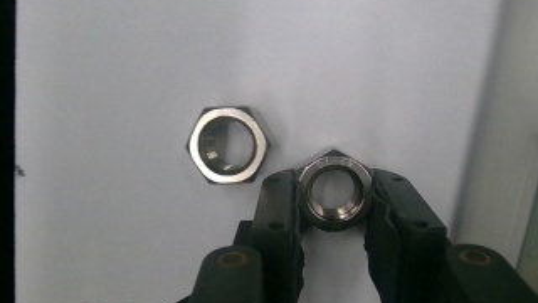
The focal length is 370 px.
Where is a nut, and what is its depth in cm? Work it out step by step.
Location: (222, 170)
Edges: (189, 144), (269, 144)
Span in the image = 269 − 189 = 80 px
Physical span ≈ 2.2 cm
Distance = focal length × physical span ÷ span in the image = 370 × 2.2 ÷ 80 = 10.2 cm
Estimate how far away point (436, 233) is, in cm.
6.8
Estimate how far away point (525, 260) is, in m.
0.110
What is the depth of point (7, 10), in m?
0.110
